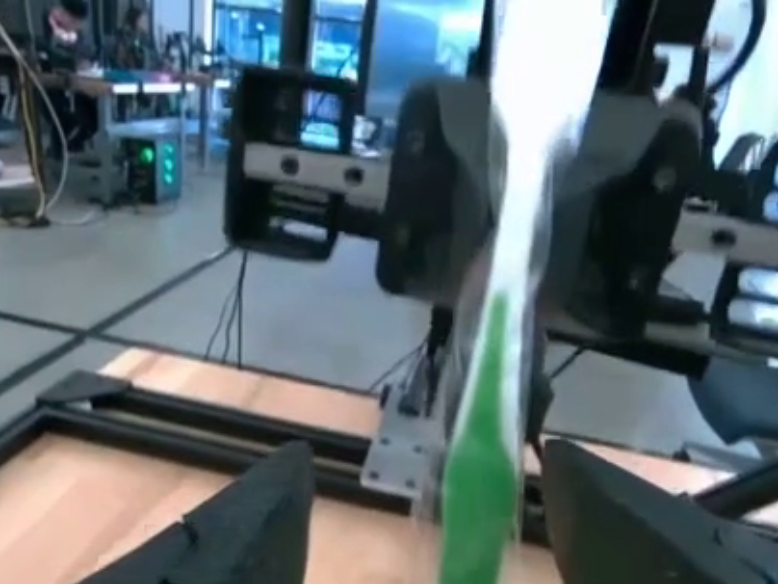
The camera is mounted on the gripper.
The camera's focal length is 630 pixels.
**Question:** For alignment with the wrapped toothbrush near (486, 413), how much vertical motion in the tool frame does the gripper need?
**Answer:** The up/down offset of the wrapped toothbrush near (486, 413) from the tool axis, in the gripper's frame, is 1.9 cm up.

**Question:** Relative to the gripper, how far over to the left or right is the wrapped toothbrush near (486, 413)?
**Answer:** The sideways correction needed to align the end effector with the wrapped toothbrush near (486, 413) is 0.6 cm right.

